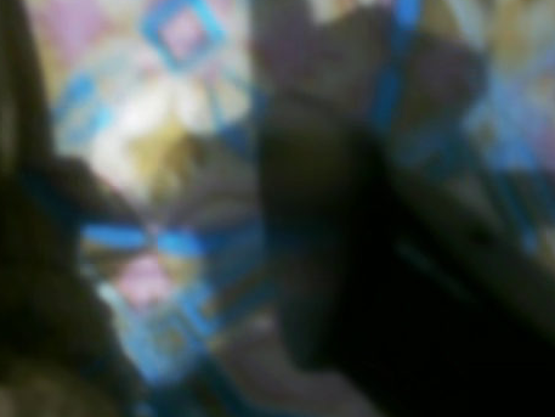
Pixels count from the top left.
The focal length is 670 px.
From the lens, the spot at (494,112) is about 0.146 meters away.
The spot at (102,328) is at a depth of 0.138 meters.
The distance between the lens and the spot at (473,91) is 0.143 meters.
Relative to the camera, the spot at (228,333) sits at a depth of 0.152 meters.
The camera depth at the spot at (502,52) is 0.142 meters.
Relative to the camera, the spot at (21,359) sits at a depth of 0.121 meters.
The estimated depth of the spot at (351,409) from the camera is 0.166 meters.
Measured point to point, the spot at (21,359) and the spot at (102,328) are 0.021 meters apart.
